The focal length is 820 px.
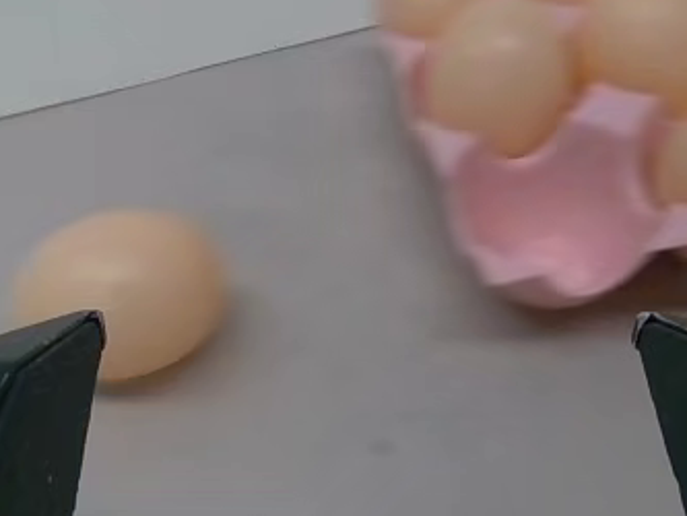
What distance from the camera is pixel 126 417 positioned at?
17.9cm

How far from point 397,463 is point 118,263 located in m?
0.072

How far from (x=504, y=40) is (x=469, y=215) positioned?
0.047m

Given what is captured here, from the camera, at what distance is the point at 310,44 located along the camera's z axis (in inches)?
11.53

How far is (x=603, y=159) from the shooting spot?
0.201 meters

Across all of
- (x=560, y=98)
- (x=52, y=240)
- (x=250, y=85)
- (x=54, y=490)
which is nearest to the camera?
(x=54, y=490)

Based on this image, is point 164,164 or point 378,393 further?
point 164,164

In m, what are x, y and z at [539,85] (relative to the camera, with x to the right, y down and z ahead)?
(0.048, -0.042, 0.206)

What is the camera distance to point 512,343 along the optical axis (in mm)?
194

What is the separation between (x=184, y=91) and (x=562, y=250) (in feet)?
0.459

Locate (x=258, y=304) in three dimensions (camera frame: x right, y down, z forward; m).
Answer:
(-0.021, 0.012, 0.203)

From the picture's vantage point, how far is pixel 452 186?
19.5 centimetres

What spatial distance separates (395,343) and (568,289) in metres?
0.041

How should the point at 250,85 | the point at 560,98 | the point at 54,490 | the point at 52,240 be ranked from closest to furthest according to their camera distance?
1. the point at 54,490
2. the point at 52,240
3. the point at 560,98
4. the point at 250,85

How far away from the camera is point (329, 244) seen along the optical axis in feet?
0.716

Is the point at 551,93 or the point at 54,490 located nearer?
the point at 54,490

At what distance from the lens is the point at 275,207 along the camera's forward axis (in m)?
0.229

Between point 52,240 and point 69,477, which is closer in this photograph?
point 69,477

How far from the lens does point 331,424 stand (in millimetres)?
177

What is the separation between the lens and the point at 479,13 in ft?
0.693

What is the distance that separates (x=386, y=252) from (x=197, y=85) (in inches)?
4.00

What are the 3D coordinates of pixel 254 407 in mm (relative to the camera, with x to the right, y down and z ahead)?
(-20, 34, 180)

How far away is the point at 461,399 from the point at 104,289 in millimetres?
81
